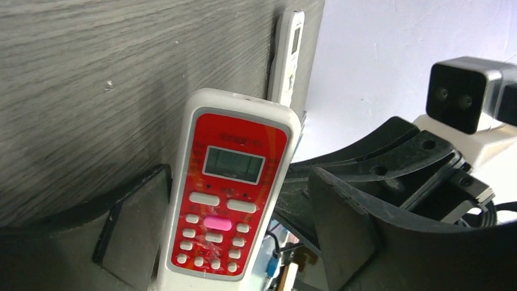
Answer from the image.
[request] Robot, is the white remote control located at x=240, y=132 under 2 in from your finger tips?
[reply] Yes.
